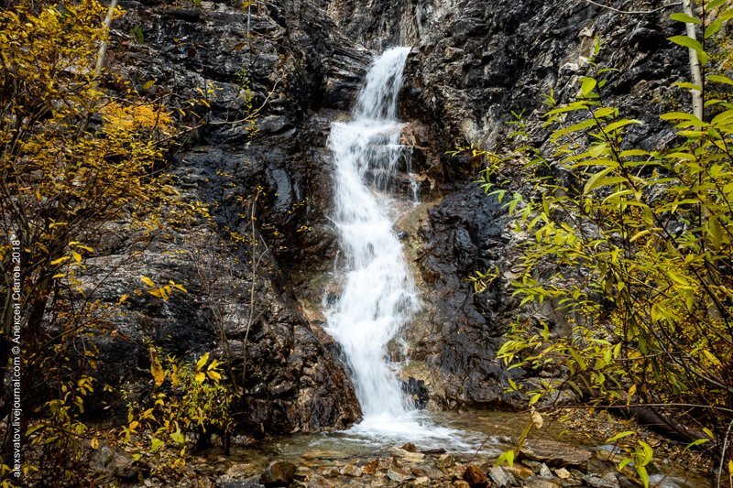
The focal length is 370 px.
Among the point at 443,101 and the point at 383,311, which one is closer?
the point at 383,311

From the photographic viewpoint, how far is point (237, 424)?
19.0ft

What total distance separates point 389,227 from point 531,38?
791cm

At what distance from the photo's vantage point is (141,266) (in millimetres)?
6906

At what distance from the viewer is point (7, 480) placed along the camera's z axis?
222 cm

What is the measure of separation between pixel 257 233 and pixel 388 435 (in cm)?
560

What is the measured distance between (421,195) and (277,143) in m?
5.29

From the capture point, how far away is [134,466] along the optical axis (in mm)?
4227

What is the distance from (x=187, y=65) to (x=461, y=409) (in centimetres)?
1307

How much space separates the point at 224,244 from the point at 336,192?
210 inches

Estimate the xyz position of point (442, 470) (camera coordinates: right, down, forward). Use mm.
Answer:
(952, 2851, 4648)

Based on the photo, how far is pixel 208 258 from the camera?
26.1 ft

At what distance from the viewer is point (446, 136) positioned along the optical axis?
1340 centimetres

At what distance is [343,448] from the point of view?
5555 mm

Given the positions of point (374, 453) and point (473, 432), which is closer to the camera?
point (374, 453)

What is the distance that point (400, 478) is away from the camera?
444cm

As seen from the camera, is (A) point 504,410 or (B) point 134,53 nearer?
(A) point 504,410

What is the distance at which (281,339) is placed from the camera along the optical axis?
23.7ft

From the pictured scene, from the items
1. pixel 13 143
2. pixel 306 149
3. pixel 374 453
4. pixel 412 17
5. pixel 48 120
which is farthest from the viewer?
pixel 412 17

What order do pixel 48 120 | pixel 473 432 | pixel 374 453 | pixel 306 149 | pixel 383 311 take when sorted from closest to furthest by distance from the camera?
pixel 48 120, pixel 374 453, pixel 473 432, pixel 383 311, pixel 306 149

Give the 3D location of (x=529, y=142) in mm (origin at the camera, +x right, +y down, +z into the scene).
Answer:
(4573, -2860, 10375)

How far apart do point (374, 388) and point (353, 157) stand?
9140 mm

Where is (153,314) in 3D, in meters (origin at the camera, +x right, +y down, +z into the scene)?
(-3.68, 1.22, 6.37)
